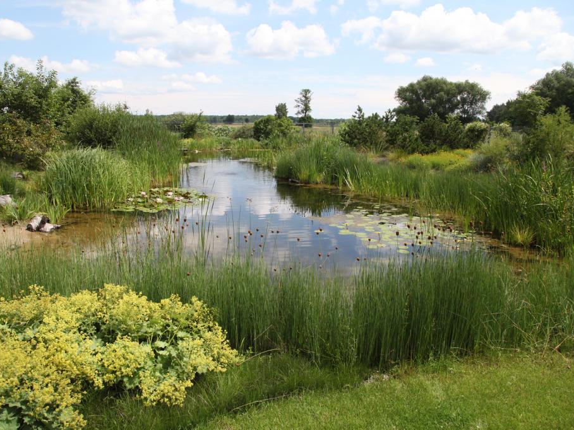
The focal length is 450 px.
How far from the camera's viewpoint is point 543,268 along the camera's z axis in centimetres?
431

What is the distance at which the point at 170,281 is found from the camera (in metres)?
3.79

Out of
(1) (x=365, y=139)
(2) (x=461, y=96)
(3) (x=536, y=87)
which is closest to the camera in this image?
(1) (x=365, y=139)

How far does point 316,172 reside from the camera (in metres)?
14.5

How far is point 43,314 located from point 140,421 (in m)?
1.00

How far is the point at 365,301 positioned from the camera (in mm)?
3556

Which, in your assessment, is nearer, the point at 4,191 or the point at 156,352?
the point at 156,352

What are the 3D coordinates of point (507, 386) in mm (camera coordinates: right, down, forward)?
(1460, 1140, 3003)

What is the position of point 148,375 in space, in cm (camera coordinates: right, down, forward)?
(-83, 97, 268)

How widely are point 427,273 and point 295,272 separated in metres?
1.08

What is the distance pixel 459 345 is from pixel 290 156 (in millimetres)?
12729

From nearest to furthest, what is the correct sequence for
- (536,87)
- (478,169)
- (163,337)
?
(163,337), (478,169), (536,87)

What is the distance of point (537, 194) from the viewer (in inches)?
268

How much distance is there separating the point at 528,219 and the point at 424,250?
3.83m

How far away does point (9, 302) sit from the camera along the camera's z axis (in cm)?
312

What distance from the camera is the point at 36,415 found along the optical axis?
2246 mm

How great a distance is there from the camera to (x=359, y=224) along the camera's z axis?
8.48m

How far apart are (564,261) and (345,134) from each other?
1478 cm

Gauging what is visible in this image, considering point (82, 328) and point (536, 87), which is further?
point (536, 87)

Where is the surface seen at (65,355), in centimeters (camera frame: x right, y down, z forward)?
(-128, 81, 257)

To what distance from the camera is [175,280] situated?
3.83 meters

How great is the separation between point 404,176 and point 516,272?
603 centimetres

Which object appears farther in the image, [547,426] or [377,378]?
[377,378]
